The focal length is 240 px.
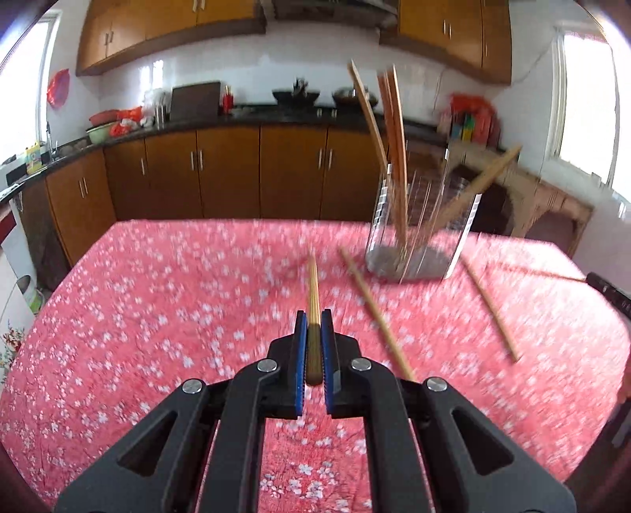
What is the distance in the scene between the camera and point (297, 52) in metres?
1.351

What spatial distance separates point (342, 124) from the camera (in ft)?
4.004

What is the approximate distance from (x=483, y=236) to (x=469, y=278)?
0.219m

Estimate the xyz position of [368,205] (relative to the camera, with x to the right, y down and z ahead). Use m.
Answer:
(0.348, -0.327, 1.528)

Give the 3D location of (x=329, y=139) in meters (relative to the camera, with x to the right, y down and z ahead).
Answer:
(0.083, -0.661, 1.262)

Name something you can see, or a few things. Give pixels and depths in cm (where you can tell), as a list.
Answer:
- wooden chopstick (314, 280)
- red flowered tablecloth (158, 308): 23.4 cm
- wire utensil holder (418, 237)

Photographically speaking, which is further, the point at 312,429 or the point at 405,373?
the point at 405,373

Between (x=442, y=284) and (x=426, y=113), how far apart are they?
2000 mm

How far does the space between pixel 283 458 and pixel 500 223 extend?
1.548 metres

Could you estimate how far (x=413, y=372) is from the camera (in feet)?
0.659

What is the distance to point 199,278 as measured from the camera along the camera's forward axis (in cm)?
28.5

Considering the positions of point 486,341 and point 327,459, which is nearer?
point 327,459

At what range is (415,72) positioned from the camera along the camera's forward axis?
1.455 metres

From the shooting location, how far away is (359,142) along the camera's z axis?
1284mm

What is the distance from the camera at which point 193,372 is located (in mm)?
181

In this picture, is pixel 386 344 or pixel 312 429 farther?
pixel 386 344

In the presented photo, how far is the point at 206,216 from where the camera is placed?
146.0cm

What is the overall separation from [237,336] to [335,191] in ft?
4.380
